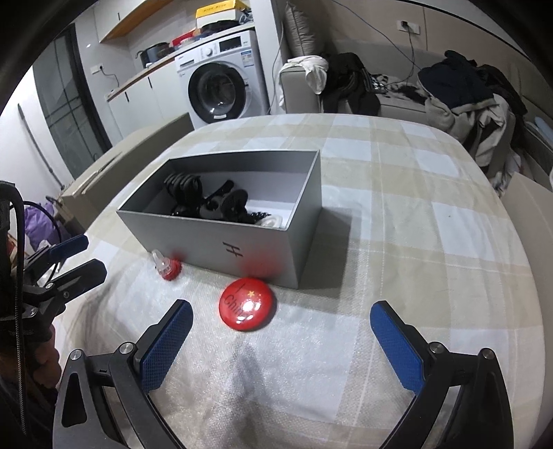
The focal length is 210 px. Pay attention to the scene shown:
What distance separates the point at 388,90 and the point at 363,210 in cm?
114.7

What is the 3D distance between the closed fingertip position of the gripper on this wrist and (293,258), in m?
0.026

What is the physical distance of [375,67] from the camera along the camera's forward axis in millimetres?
935

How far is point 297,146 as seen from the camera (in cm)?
31.9

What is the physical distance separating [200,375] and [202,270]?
9.3cm

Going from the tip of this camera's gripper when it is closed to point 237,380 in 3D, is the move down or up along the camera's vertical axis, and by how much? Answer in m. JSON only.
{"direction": "down", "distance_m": 0.057}

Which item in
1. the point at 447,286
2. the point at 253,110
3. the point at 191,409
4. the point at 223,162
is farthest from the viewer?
the point at 253,110

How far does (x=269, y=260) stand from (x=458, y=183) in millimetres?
276

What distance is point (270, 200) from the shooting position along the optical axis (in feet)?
0.737

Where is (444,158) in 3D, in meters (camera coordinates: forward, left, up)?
(0.257, -0.266, 0.135)

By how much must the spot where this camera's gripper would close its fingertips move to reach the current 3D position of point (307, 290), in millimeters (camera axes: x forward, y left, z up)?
(26, -17, -2)

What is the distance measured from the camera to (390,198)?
0.210 metres

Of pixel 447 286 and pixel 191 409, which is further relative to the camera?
pixel 447 286

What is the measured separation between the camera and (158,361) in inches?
2.52

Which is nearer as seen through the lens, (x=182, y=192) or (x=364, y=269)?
(x=364, y=269)

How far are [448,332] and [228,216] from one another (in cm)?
20.2

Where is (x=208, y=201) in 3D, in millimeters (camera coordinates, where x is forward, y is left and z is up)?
(198, 73, 38)

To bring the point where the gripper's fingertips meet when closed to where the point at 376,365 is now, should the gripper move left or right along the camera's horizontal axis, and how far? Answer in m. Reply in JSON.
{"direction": "right", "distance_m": 0.059}

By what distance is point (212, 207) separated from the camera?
19.6cm

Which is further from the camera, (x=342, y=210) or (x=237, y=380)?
(x=342, y=210)

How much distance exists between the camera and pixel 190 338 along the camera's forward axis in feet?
0.458

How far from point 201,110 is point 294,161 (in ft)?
4.695

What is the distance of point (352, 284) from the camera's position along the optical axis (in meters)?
0.152

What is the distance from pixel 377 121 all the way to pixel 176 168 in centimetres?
40.1

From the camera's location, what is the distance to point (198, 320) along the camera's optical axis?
5.89 inches

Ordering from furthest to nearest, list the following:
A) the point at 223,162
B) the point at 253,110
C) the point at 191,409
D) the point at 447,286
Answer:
the point at 253,110 → the point at 223,162 → the point at 447,286 → the point at 191,409

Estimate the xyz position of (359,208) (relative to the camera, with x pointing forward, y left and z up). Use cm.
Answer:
(20.5, -7.8, 3.2)
